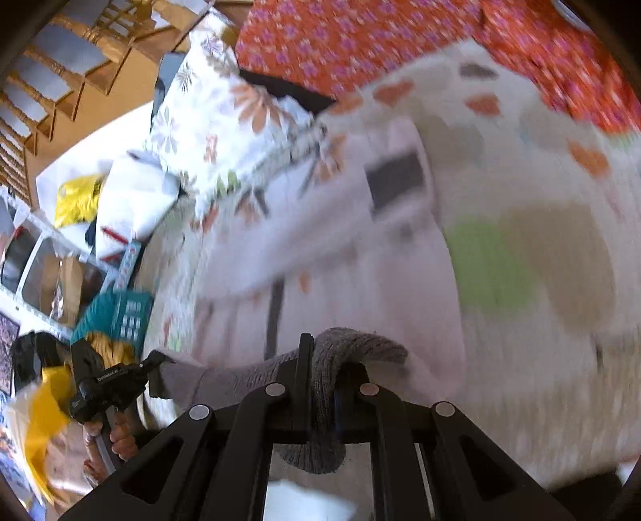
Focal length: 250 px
floral white pillow in frame - yes
nearer item, the spot at (436,90) vs the spot at (132,142) - the spot at (436,90)
pixel of the heart-printed white quilt - (520,321)
